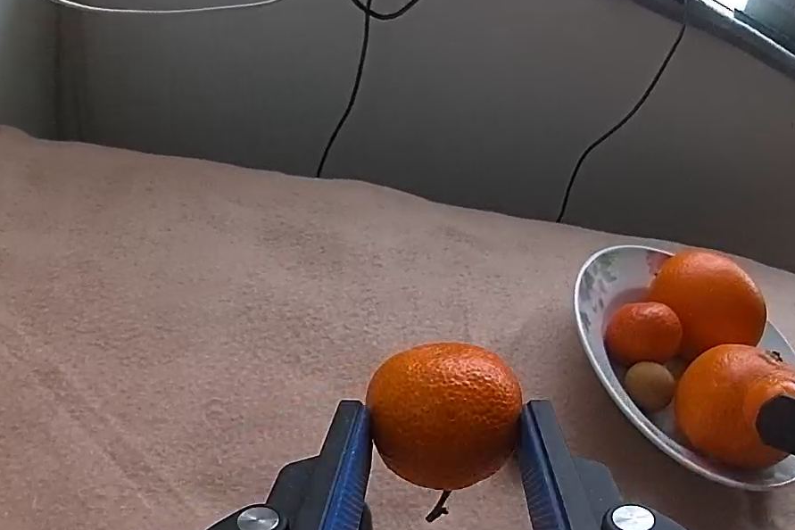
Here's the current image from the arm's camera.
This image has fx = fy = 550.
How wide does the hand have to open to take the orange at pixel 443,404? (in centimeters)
3.3 cm, roughly.
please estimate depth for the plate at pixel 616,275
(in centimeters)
The depth is 32.4 cm.
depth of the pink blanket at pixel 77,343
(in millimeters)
The depth is 195 mm.
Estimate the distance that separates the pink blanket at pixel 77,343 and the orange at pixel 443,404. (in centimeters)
That's roughly 17.7 cm.
